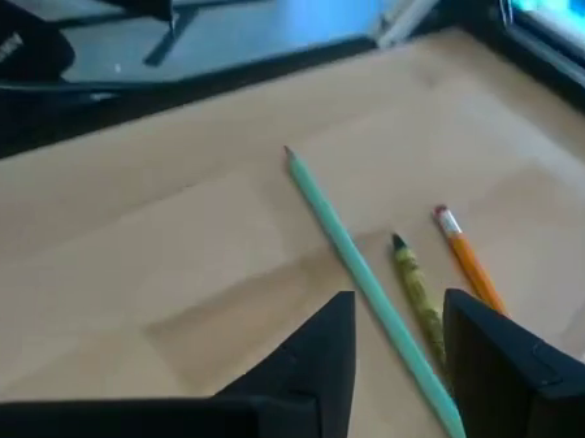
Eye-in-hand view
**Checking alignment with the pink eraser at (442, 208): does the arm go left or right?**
right

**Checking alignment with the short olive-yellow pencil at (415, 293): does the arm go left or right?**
right

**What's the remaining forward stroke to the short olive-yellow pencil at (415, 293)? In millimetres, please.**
71 millimetres

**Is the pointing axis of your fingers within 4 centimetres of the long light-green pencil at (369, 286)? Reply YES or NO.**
YES

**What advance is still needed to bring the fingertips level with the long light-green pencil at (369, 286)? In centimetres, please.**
6.7 centimetres

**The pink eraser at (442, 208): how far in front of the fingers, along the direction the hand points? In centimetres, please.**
11.9 centimetres

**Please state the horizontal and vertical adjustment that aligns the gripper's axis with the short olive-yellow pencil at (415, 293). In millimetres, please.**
right 16 millimetres, down 34 millimetres

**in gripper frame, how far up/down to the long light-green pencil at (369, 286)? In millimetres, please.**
down 28 millimetres

